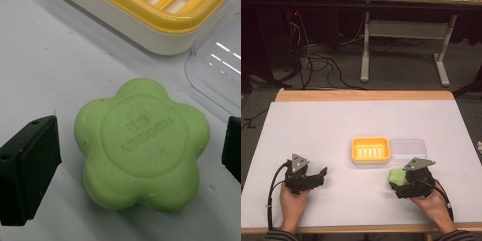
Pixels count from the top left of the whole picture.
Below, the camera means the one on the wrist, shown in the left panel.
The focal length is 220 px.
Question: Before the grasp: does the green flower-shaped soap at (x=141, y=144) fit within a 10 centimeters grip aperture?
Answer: Yes

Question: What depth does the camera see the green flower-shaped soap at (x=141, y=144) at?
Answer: Depth: 3.6 inches.

